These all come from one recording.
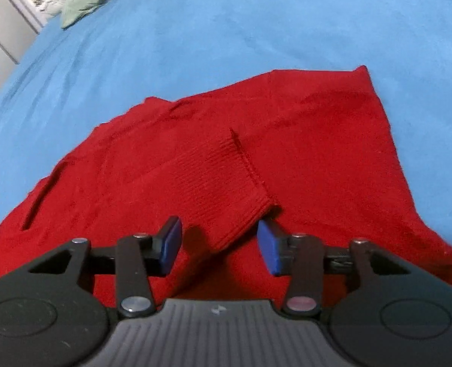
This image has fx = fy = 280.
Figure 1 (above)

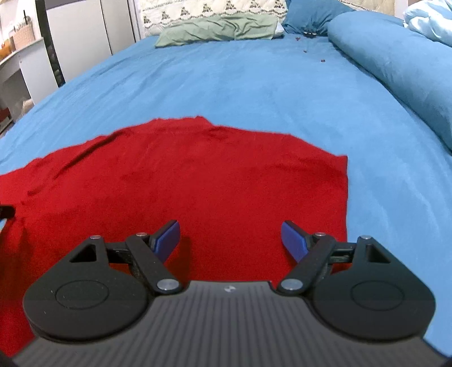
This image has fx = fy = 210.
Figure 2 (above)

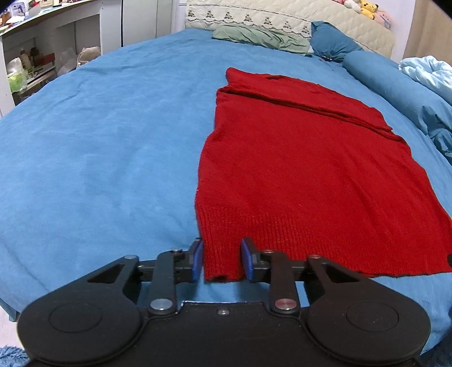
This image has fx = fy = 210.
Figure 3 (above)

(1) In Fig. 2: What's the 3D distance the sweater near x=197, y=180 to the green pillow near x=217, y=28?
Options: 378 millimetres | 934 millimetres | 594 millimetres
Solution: 934 millimetres
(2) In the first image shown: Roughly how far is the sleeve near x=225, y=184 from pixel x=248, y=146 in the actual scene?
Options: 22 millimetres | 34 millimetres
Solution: 34 millimetres
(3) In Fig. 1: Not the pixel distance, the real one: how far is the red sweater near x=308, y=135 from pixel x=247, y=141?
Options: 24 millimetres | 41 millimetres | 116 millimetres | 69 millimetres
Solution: 41 millimetres
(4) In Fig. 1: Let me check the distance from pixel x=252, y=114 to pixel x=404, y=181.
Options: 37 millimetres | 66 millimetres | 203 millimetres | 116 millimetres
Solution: 116 millimetres
